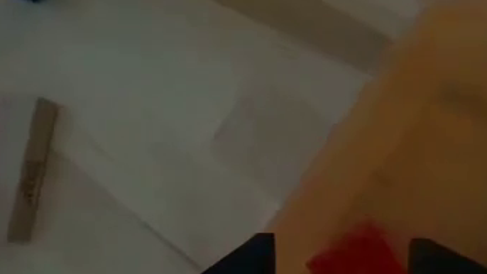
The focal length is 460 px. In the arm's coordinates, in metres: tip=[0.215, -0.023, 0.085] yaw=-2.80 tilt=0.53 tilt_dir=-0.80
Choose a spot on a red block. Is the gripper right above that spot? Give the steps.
Red block: at (358, 269)
Going straight down, the gripper lands at: (377, 240)
Offset right in the picture: about -0.008 m
Offset up in the picture: about -0.011 m
Picture right, in the arm's axes = (cos(yaw), sin(yaw)) = (cos(-2.80), sin(-2.80)) = (-0.942, -0.335)
Picture up, in the arm's axes = (-sin(yaw), cos(yaw)) = (0.335, -0.942)
Move = offset right * picture right + offset up * picture up = -0.008 * (-0.942, -0.335) + (-0.011) * (0.335, -0.942) = (0.004, 0.013) m
New position = tip + move = (0.215, -0.023) + (0.004, 0.013) = (0.219, -0.010) m
Length of the move = sqrt(0.004^2 + 0.013^2) = 0.014 m
Lined up (within 0.02 m)? 0.014 < 0.02, so yes
